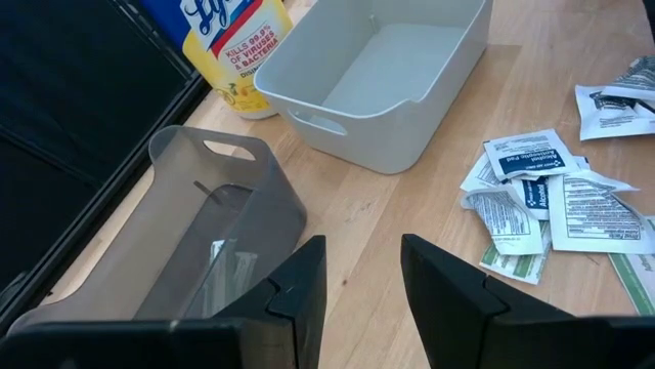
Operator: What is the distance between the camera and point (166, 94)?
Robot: 201.2 centimetres
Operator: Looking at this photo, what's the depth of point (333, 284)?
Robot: 24.4 centimetres
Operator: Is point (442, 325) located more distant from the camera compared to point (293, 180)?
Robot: no
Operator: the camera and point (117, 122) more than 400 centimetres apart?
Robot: no
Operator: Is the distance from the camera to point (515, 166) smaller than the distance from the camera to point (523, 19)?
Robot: yes
